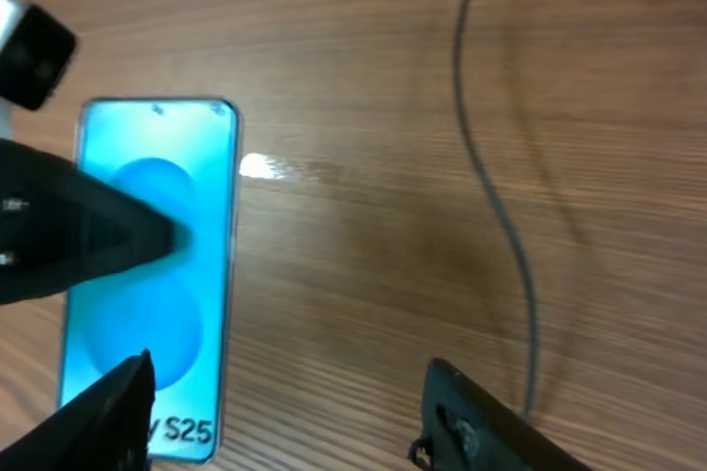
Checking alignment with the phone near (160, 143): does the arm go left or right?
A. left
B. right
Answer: A
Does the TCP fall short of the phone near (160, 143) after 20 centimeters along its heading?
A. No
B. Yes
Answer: A
